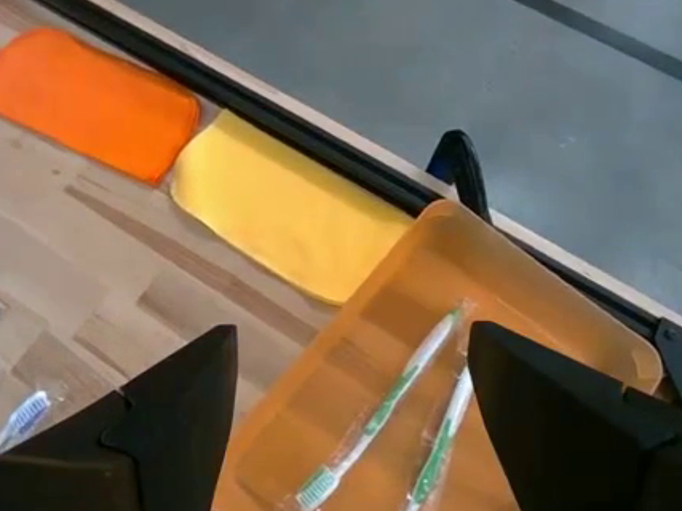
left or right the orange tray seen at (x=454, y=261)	right
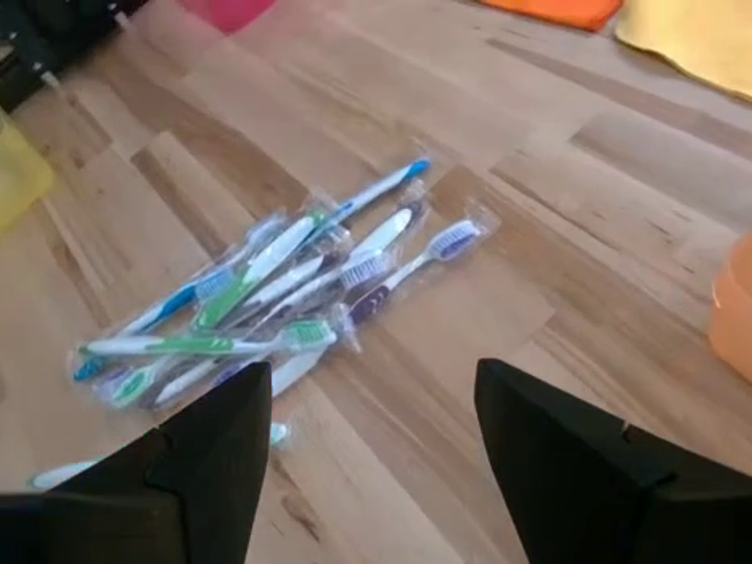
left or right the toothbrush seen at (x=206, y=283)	left
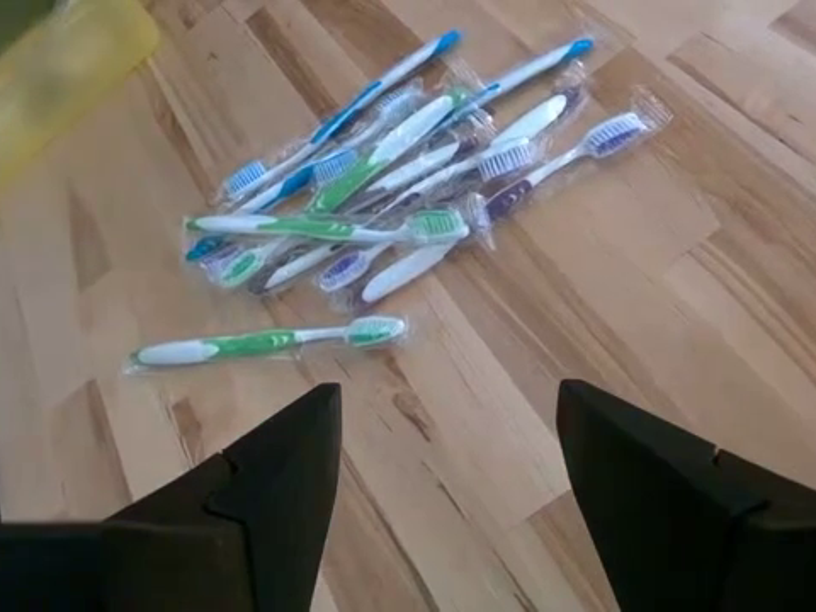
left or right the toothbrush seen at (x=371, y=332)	left
